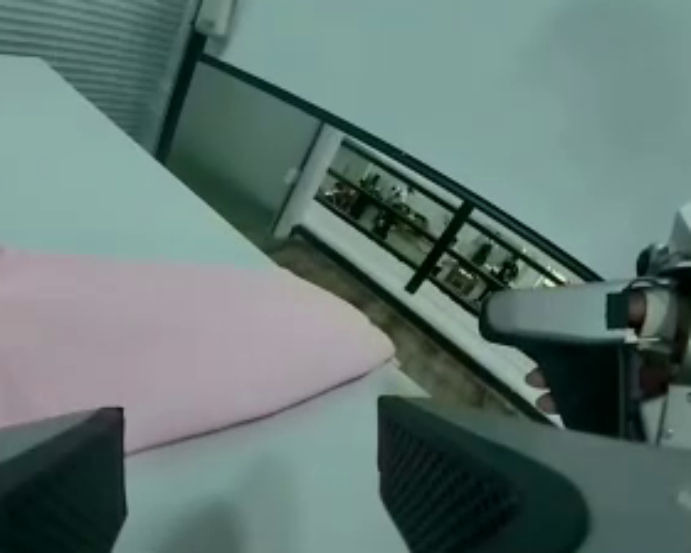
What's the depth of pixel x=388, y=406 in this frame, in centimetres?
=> ~9.6 cm
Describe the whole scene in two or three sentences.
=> A tilted view shows pink fabric lying on a pale table, with dark, textured gripper fingers along the bottom edge. Another dark and grey gripper or tool reaches in from the right. Behind the table are a brownish floor, a pale wall and a dark-framed window with cluttered shapes visible through it.
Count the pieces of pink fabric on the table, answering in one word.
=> One
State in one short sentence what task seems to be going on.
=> A gripper seems to be about to handle or fold a piece of fabric on a table.
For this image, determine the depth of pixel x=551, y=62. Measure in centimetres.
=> ~48.7 cm
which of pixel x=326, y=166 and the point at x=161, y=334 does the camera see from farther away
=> pixel x=326, y=166
